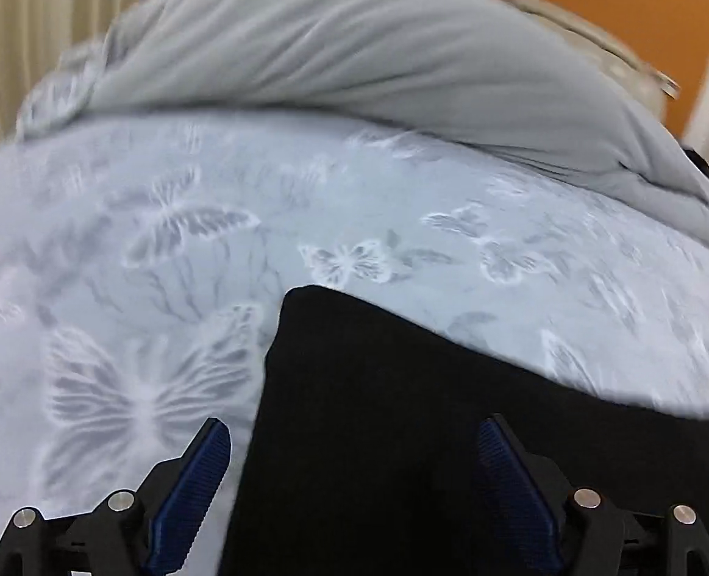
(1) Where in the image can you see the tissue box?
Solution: I can't find the tissue box in this picture.
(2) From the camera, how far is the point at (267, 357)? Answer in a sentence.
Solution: It's 19.6 centimetres away.
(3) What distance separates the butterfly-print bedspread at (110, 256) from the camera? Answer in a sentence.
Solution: It's roughly 23.9 centimetres from the lens.
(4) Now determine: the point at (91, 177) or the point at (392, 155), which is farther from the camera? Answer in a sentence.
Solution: The point at (392, 155), it's more distant.
